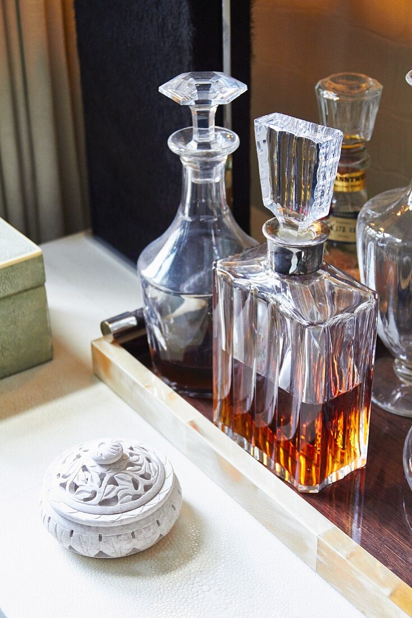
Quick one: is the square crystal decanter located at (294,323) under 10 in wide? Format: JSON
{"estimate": true}
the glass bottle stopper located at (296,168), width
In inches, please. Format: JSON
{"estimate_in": 1.9}
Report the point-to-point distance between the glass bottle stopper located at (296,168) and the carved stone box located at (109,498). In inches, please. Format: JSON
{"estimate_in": 9.5}
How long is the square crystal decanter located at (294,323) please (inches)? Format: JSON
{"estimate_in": 9.7}
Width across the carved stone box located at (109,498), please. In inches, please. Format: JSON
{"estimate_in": 3.6}
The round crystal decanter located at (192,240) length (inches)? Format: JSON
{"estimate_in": 9.2}
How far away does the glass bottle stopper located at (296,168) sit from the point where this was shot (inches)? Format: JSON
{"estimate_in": 29.6}
